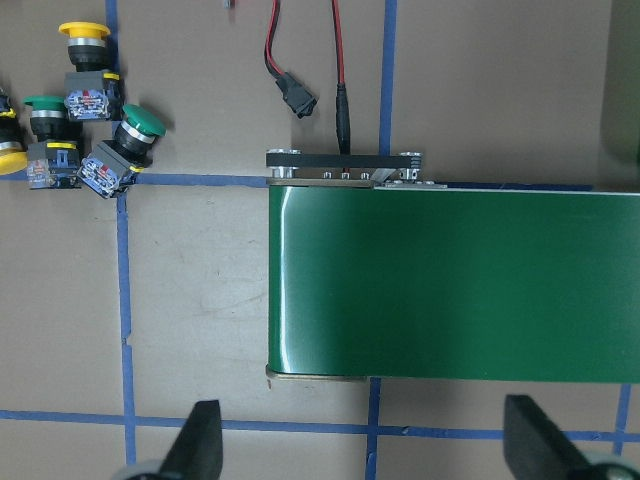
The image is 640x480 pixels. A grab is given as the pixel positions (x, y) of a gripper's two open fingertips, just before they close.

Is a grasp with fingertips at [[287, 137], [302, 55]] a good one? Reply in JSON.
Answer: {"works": true}

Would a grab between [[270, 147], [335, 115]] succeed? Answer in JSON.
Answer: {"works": false, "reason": "misses"}

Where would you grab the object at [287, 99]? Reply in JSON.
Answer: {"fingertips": [[278, 115], [309, 76]]}

